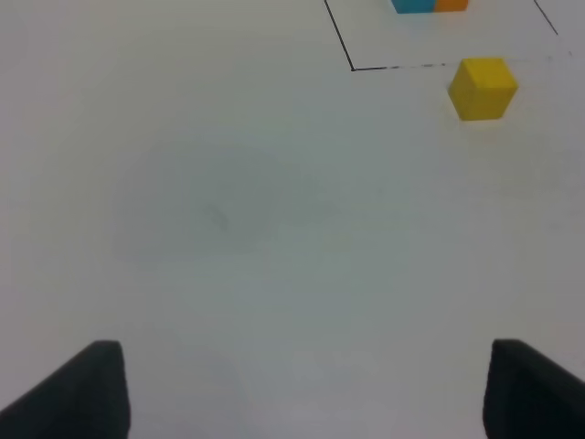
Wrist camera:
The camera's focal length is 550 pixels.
### How far laterally do the gripper fingers have to travel to be aligned with the small matte yellow cube? Measure in cm. Round it.
16 centimeters right

### how far till the fingertips are even with the small matte yellow cube
Measure in cm. Round it.
Approx. 38 centimeters

